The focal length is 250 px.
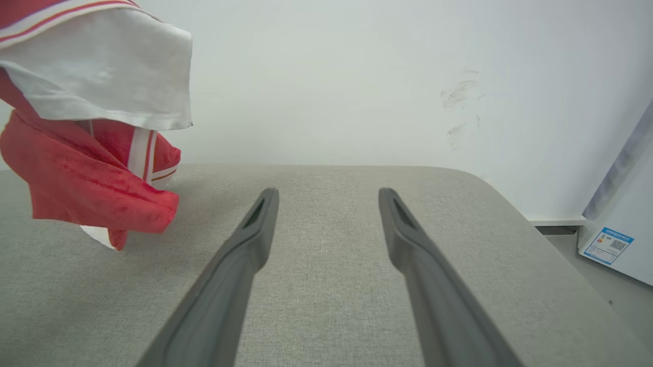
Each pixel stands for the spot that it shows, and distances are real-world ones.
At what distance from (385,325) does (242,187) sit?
0.983 ft

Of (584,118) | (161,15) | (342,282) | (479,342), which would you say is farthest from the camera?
(584,118)

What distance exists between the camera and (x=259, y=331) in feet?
0.722

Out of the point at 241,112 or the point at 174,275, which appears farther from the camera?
the point at 241,112

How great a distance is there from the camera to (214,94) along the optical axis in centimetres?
60.6

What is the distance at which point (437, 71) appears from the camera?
0.579 m

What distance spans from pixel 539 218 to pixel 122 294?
1070mm

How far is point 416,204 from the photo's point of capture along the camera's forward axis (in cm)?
38.8

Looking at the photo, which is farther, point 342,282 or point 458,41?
point 458,41

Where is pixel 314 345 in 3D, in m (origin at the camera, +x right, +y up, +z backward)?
(-0.009, -0.145, -0.213)

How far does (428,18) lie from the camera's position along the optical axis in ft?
1.728

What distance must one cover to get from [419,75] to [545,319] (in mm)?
520

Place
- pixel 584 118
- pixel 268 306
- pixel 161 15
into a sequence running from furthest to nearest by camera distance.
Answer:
pixel 584 118 > pixel 161 15 > pixel 268 306

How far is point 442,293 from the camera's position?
6.4 cm

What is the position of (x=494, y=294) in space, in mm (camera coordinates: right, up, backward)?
(180, -123, -258)

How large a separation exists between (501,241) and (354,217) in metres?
0.199

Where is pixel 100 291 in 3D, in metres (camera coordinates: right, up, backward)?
(-0.232, -0.115, -0.245)

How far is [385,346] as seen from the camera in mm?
214

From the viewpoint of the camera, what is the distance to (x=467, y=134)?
0.654 metres

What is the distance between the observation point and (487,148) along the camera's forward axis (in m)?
0.674

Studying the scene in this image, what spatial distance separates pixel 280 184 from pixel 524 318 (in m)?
0.361

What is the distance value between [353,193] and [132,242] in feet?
1.017

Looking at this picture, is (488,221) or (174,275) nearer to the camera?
(174,275)
